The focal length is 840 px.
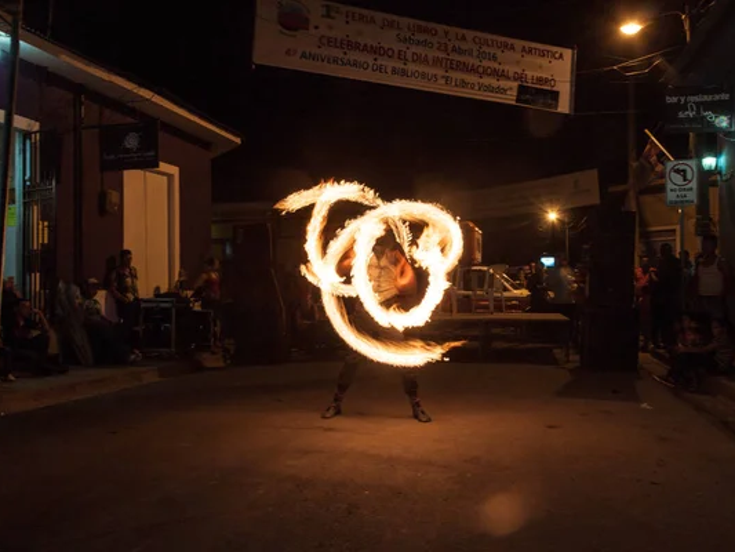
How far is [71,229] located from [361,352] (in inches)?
328

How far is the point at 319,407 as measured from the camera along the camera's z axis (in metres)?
9.95

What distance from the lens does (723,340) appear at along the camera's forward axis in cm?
1157

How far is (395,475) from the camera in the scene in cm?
659

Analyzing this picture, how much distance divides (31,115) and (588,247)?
33.2 feet

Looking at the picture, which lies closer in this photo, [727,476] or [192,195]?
[727,476]

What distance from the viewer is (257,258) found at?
15.3 m

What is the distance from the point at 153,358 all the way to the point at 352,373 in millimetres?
6858

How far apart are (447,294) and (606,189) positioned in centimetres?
430

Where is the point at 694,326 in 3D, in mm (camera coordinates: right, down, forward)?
(4478, 690, 11516)

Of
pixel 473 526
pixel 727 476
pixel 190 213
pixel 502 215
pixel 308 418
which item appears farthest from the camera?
pixel 502 215

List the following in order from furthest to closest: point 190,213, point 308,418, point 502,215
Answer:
point 502,215, point 190,213, point 308,418

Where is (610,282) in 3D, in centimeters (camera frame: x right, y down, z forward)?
(400, 10, 1385)

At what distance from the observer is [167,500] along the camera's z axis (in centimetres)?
592

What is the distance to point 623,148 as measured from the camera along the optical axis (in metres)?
30.9

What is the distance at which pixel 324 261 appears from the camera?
11.1 m

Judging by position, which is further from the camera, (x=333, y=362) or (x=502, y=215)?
(x=502, y=215)

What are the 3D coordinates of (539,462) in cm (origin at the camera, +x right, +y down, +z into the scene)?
(145, 157, 707)

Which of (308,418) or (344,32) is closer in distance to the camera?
(308,418)

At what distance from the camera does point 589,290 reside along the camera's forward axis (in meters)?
14.0

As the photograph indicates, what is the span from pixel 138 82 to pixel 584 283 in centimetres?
973

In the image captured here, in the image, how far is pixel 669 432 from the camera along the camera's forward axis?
27.7 ft

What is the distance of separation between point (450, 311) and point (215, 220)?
1777cm
